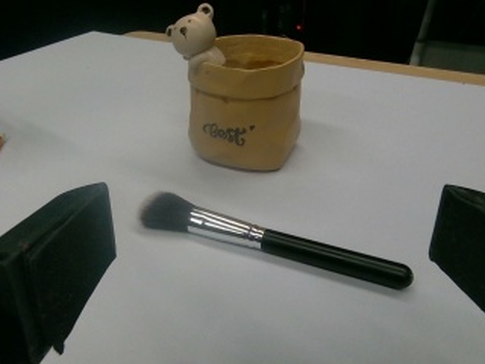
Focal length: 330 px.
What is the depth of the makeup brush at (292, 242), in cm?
17.6
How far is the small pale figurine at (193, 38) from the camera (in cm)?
20.4
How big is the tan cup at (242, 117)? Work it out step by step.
Actual size ≈ 9.8 cm
Edges: (239, 167), (249, 35)
Apparent size = sqrt((249 - 239)^2 + (167 - 35)^2) = 132 px
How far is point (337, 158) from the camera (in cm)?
24.8
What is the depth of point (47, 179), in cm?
25.0
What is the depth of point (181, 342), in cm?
14.6
